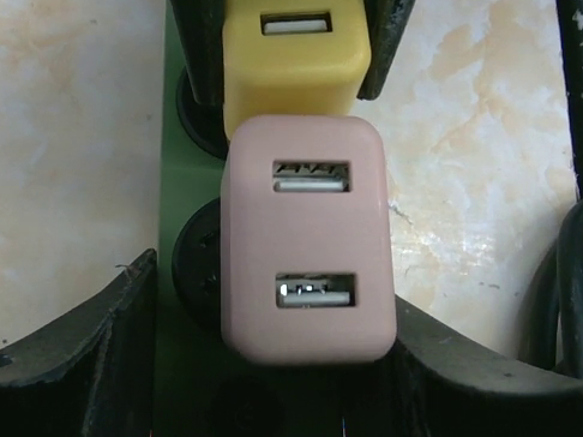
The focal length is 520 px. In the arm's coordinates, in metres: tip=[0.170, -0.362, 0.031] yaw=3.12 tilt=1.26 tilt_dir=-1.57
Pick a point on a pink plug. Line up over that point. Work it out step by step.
Pink plug: at (307, 240)
Where the gripper would land: (248, 265)
Gap right in the image ≈ 0.012 m
Gap up in the image ≈ -0.015 m, after correcting for the viewing angle (in raw pixels, the point is above the landing spot)
Image right, in the arm's axes = (cos(yaw), sin(yaw)) = (cos(3.12), sin(3.12)) = (-1.000, 0.022)
Image up, in the arm's axes = (-sin(yaw), cos(yaw)) = (-0.022, -1.000)
Move = gap right · image right + gap up · image up = 0.012 · (-1.000, 0.022) + (-0.015) · (-0.022, -1.000) = (-0.012, 0.015) m
Target = tip + move = (0.170, -0.362) + (-0.012, 0.015) = (0.158, -0.347) m
Length of the move = √((-0.012)² + 0.015²) = 0.019 m
Lined up before the move (within 0.02 m)? 0.019 < 0.02, so yes
